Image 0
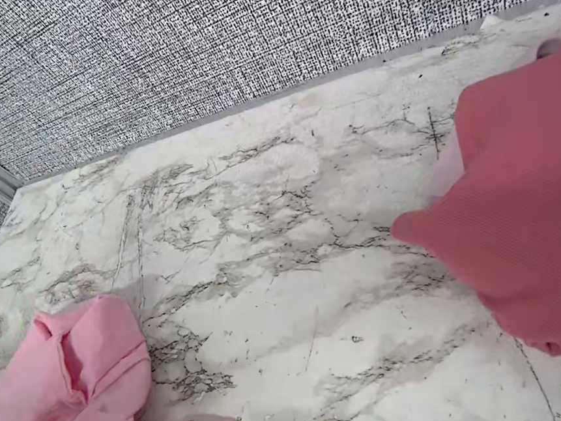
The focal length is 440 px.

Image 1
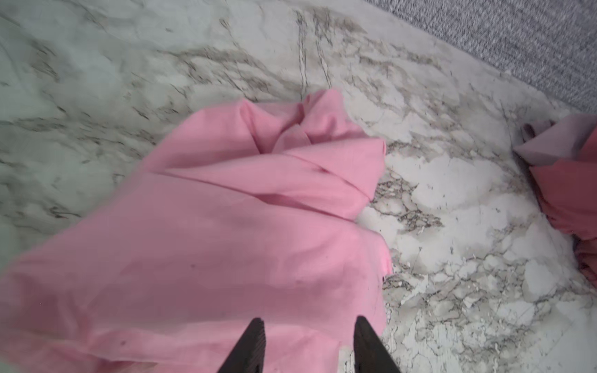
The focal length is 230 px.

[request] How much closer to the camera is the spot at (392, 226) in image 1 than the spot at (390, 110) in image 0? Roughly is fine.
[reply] 0.19 m
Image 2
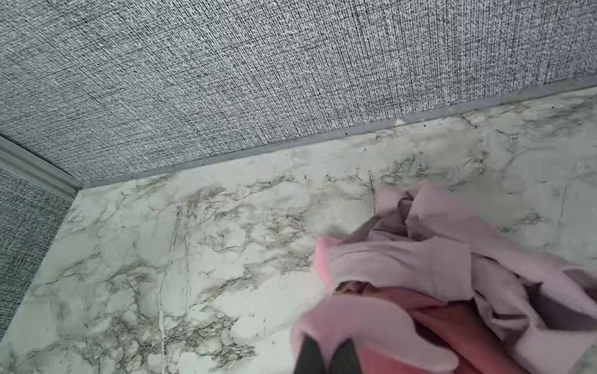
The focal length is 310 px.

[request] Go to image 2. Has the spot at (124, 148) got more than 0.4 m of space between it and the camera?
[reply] yes
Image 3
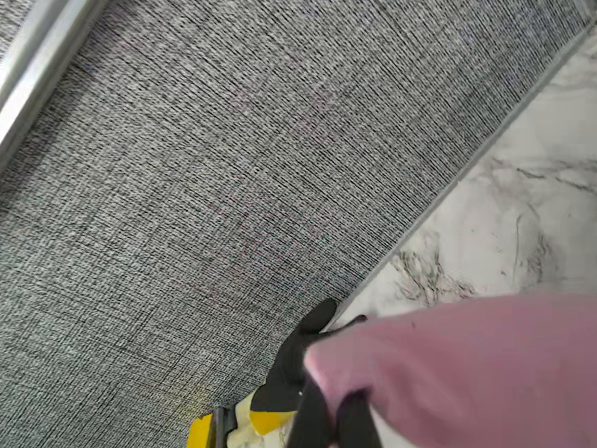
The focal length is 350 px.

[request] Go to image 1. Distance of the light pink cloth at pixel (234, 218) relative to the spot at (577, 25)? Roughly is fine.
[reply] 0.66 m
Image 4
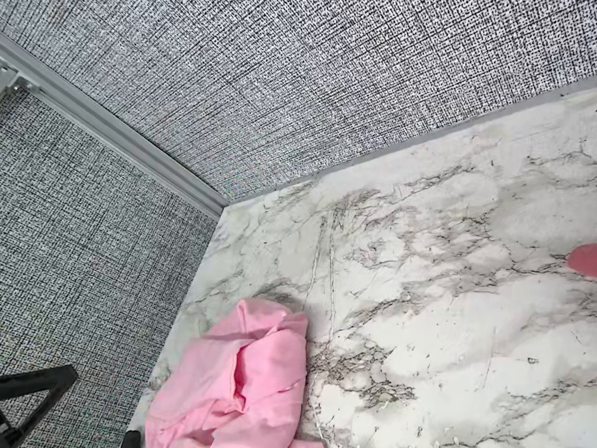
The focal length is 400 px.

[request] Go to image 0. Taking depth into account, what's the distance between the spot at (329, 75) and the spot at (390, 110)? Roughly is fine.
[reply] 0.11 m
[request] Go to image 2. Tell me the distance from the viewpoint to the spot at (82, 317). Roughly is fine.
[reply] 0.60 m
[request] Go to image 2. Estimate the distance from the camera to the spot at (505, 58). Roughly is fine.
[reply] 0.43 m
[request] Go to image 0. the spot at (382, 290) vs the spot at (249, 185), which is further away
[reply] the spot at (249, 185)
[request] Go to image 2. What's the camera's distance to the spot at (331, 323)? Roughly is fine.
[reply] 0.09 m
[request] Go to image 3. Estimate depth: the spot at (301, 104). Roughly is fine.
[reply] 0.39 m
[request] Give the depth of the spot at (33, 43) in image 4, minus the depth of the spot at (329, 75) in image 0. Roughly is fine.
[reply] 0.21 m
